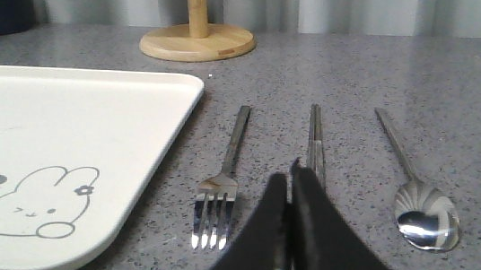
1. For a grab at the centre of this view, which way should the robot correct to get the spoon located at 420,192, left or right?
Right
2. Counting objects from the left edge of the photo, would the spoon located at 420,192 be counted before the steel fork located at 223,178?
No
